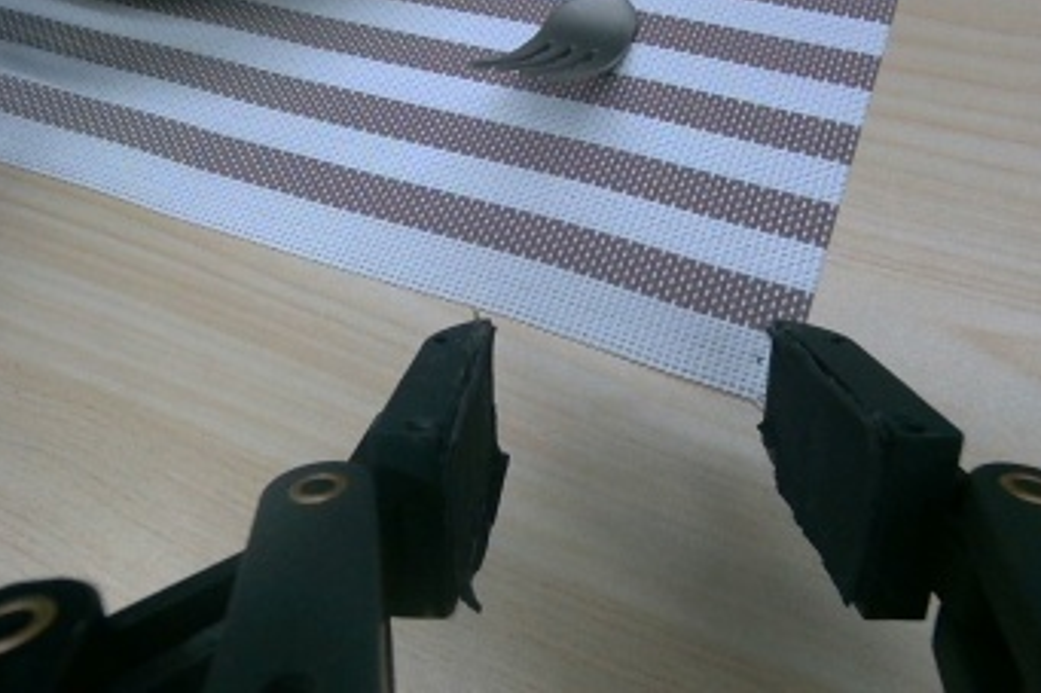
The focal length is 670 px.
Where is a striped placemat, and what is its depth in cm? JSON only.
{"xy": [251, 93], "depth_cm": 17.7}
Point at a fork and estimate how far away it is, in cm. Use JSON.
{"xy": [581, 44], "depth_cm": 16.4}
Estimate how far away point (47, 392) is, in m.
0.146
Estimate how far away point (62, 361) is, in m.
0.149
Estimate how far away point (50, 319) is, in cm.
15.4
